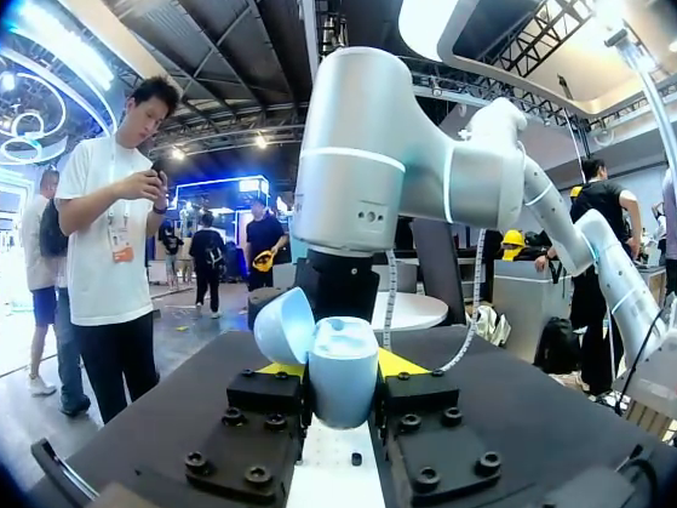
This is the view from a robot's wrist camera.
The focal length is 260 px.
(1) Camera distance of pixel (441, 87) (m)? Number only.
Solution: 2.988
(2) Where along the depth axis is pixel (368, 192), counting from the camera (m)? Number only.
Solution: 0.188
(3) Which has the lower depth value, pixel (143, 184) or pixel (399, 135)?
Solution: pixel (399, 135)
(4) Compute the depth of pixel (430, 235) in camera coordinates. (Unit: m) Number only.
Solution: 1.181
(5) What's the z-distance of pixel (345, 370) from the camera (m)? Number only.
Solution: 0.087
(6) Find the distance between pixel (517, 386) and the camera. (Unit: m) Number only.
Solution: 0.295
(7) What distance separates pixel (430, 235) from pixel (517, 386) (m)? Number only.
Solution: 0.949
